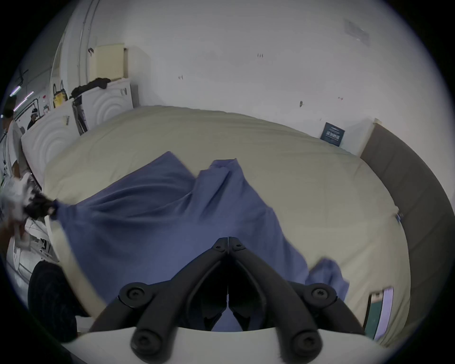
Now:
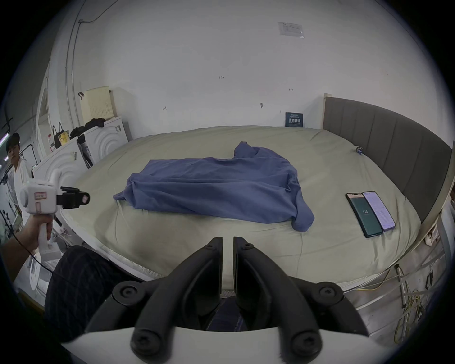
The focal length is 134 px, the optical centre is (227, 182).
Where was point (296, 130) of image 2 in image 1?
[336, 152]
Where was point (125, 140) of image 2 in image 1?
[129, 105]
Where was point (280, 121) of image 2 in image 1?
[317, 130]
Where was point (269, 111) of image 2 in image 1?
[308, 114]
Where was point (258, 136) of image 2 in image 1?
[292, 149]
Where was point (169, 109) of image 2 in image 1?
[186, 79]
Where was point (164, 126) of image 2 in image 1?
[176, 98]
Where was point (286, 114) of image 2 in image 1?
[327, 124]
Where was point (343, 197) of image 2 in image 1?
[366, 297]
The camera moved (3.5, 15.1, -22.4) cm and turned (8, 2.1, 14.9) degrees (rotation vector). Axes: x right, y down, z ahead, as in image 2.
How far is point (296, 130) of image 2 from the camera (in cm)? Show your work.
In image 1: (336, 152)
Lens distortion: too large to triangulate
Depth ≈ 86.8 cm
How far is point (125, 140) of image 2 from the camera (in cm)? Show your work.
In image 1: (129, 105)
Lens distortion: too large to triangulate
Depth ≈ 127.7 cm
